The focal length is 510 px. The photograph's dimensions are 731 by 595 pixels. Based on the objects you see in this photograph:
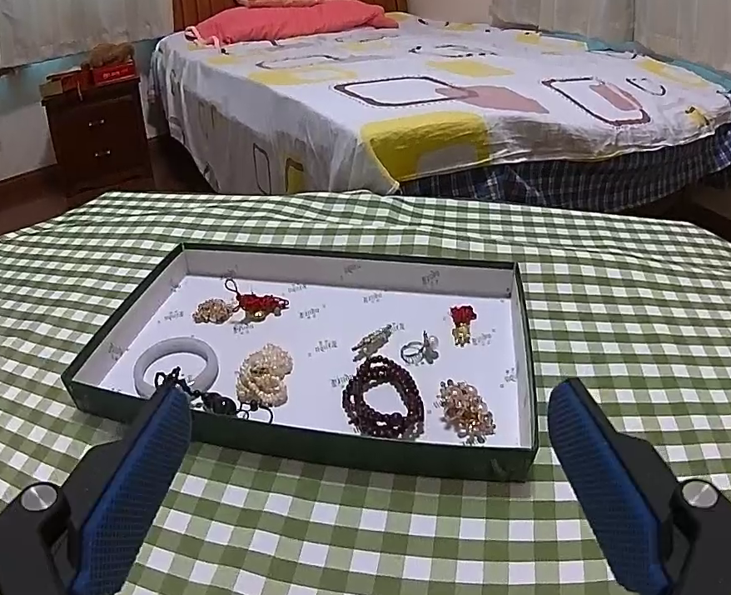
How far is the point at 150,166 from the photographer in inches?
87.22

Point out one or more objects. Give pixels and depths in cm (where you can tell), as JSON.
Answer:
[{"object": "dark red bead bracelet", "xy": [383, 392]}, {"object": "pearl strand", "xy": [266, 375]}, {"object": "shallow dark-green tray", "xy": [300, 448], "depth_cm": 31.1}, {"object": "ring", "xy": [414, 350]}, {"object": "white jade bangle", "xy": [176, 357]}]

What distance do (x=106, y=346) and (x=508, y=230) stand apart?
1.558 ft

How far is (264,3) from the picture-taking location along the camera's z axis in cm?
208.8

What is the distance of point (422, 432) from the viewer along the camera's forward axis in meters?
0.337

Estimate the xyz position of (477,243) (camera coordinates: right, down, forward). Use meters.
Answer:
(0.119, -0.056, 0.531)

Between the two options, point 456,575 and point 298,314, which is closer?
point 456,575

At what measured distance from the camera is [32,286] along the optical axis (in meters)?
0.504

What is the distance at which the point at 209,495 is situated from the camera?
296 millimetres

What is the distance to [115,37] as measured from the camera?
2057 millimetres

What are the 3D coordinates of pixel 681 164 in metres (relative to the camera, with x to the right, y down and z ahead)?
(0.823, -0.329, 1.110)

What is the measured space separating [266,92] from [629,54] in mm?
1391

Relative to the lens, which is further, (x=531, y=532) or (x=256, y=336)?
(x=256, y=336)

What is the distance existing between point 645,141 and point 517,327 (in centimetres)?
86.1

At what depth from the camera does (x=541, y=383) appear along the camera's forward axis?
0.369m

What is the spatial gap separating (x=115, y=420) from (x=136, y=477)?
0.303 meters

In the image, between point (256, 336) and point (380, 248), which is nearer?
point (256, 336)

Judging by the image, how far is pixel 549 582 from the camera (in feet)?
0.781
